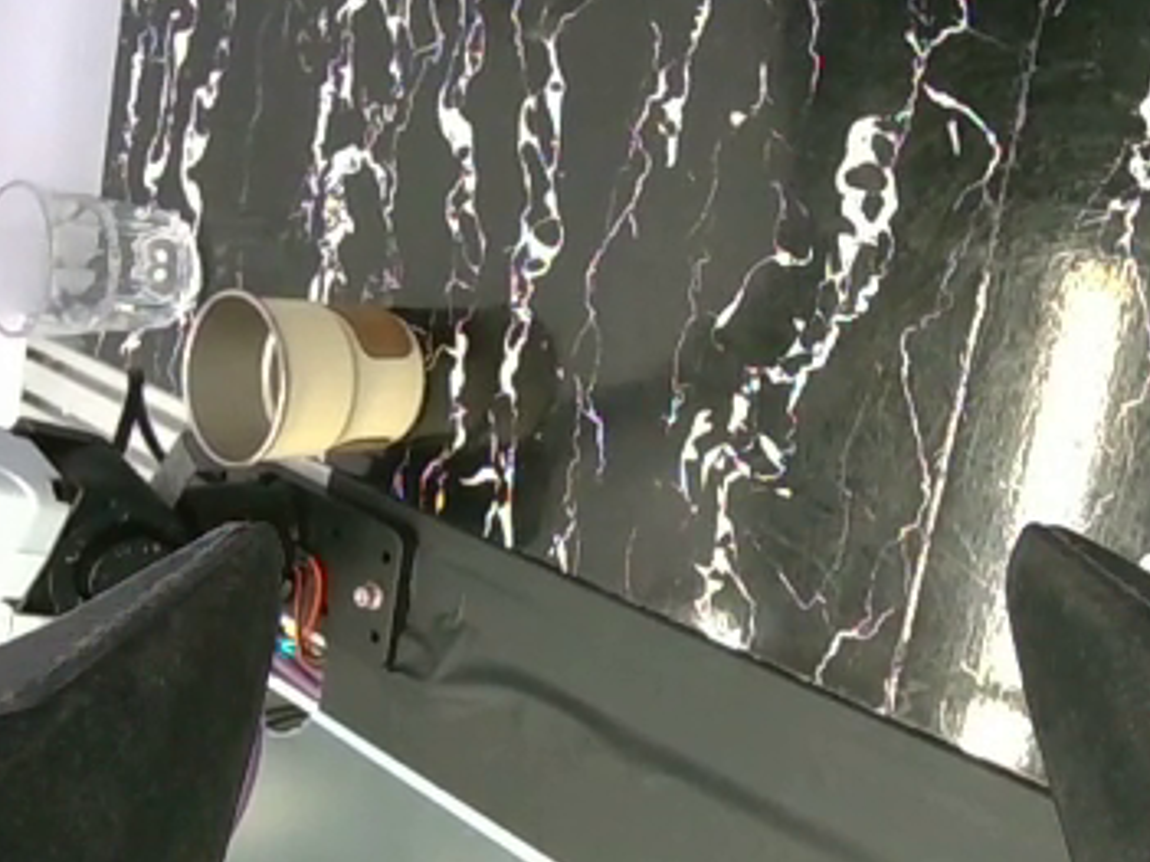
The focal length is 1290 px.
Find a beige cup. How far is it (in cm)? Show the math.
Pixel: (289, 378)
Opposite edges: (185, 378), (424, 378)
Span in the image = 424 - 185 = 239 px
Actual span ≈ 10.7 cm
Depth = focal length * actual span / span in the image = 1290 * 10.7 / 239 = 57.8 cm
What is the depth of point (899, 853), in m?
0.44
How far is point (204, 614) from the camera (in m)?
0.12
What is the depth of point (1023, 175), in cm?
41.4
